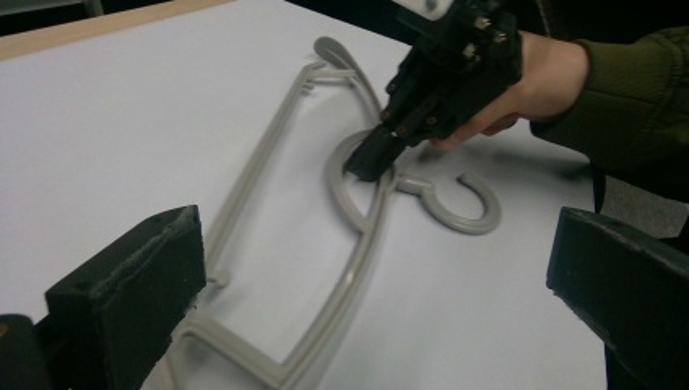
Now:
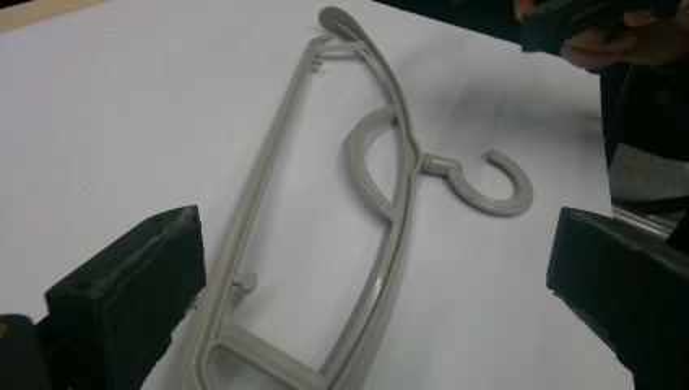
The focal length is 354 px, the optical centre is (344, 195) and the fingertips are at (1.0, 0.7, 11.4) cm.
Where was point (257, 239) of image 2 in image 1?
[236, 241]
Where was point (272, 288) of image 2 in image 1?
[246, 286]
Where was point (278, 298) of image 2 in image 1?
[252, 295]
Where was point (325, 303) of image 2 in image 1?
[295, 302]
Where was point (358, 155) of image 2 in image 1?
[338, 171]
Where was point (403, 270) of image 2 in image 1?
[372, 277]
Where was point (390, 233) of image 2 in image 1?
[361, 243]
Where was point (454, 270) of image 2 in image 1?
[420, 280]
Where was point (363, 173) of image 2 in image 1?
[341, 187]
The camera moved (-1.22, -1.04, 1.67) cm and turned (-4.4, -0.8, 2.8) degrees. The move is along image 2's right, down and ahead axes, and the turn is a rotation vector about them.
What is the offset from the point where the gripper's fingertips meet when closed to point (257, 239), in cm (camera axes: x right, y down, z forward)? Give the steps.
Same point in image 1: (236, 241)
Lens distortion: small
Without the rotation = (236, 241) rotated by (4.4, 0.8, -2.8) degrees = (244, 218)
Disparity in y = 218 - 239 = -21 px
Pixels from centre = 218 - 195 = 23 px
Depth = (focal length * move down - pixels from centre * move ahead) / disparity = (354 * (-1.04) - 23 * 1.67) / (-21) = (-368.16 - 38.41) / (-21) = -406.57 / (-21) = 19.4 cm
Right of the camera = (x - centre x) * depth / focal length = (257 - 344) * 19.4 / 354 = -4.8 cm
Down from the camera = (y - centre y) * depth / focal length = (239 - 195) * 19.4 / 354 = 2.4 cm
From the fingertips = (right, down, depth) - fingertips = (-4.8, 2.4, 19.4) - (1.0, 0.7, 11.4) = (-5.8, 1.7, 8.0) cm
Is that point where the fingertips would close? no
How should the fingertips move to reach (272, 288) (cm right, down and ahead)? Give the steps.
Same point in image 1: (246, 286)
Lens distortion: small
Without the rotation = (246, 286) rotated by (4.4, 0.8, -2.8) degrees = (257, 262)
Disparity in y = 262 - 288 = -26 px
Pixels from centre = 262 - 195 = 67 px
Depth = (focal length * move down - pixels from centre * move ahead) / disparity = (354 * (-1.04) - 67 * 1.67) / (-26) = (-368.16 - 111.89) / (-26) = -480.05 / (-26) = 18.5 cm
Right of the camera = (x - centre x) * depth / focal length = (272 - 344) * 18.5 / 354 = -3.8 cm
Down from the camera = (y - centre y) * depth / focal length = (288 - 195) * 18.5 / 354 = 4.9 cm
From the fingertips = (right, down, depth) - fingertips = (-3.8, 4.9, 18.5) - (1.0, 0.7, 11.4) = (-4.8, 4.2, 7.1) cm
Is that point where the fingertips would close? no
